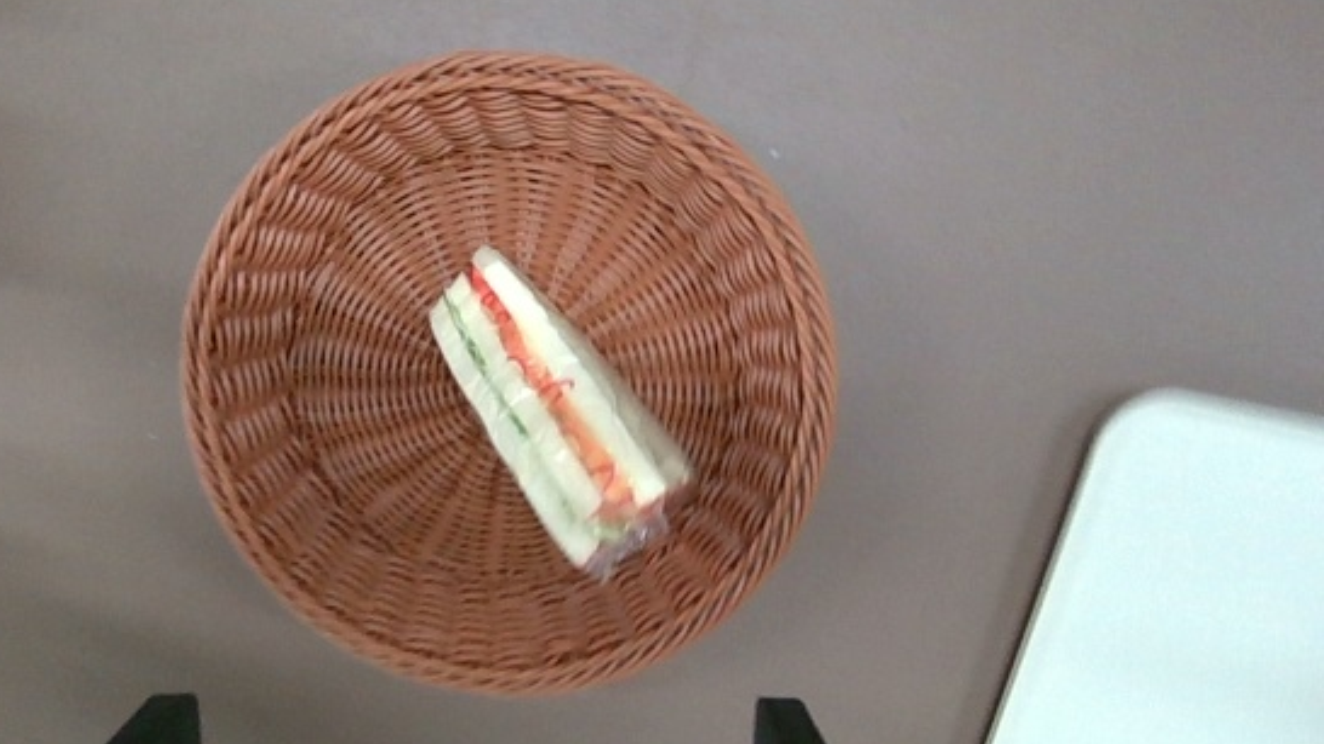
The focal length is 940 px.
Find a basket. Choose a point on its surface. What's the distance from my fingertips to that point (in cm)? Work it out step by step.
Where the fingertips would meet: pixel (484, 711), depth ≈ 16.3 cm
Basket: pixel (309, 546), depth ≈ 46.1 cm
Ahead = object depth − fingertip depth = 46.1 − 16.3 = 29.8 cm
Right of the fingertips ≈ -10.8 cm
Down from the fingertips ≈ 1.5 cm
Total distance = √(ahead² + right² + down²) = √(29.8² + (-10.8)² + 1.5²) = 31.7 cm
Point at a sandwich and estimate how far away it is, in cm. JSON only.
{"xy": [554, 408], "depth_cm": 37.6}
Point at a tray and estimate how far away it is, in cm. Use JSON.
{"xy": [1191, 665], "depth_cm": 49.9}
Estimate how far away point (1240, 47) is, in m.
0.432
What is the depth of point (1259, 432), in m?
0.469
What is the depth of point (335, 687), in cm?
51.7
